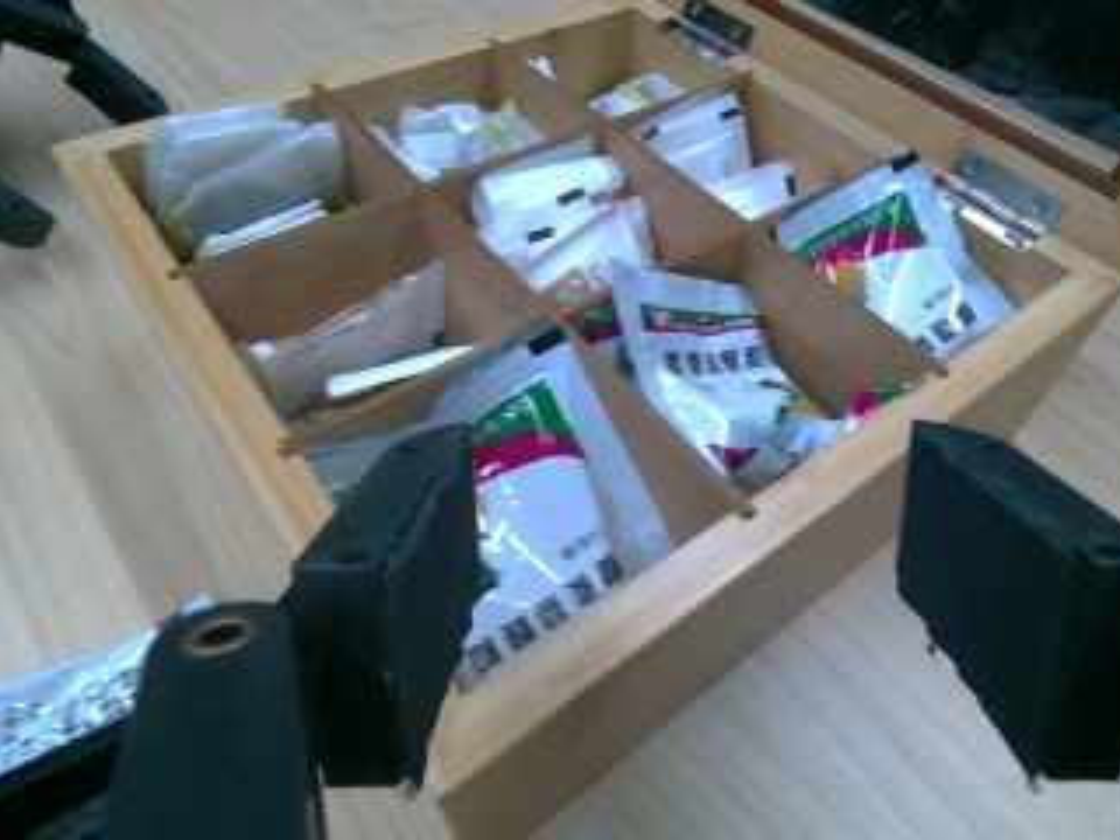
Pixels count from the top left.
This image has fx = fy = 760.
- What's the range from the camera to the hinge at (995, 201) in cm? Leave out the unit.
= 24.3
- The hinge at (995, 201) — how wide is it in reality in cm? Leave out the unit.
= 1.9
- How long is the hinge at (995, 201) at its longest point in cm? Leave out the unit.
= 3.7
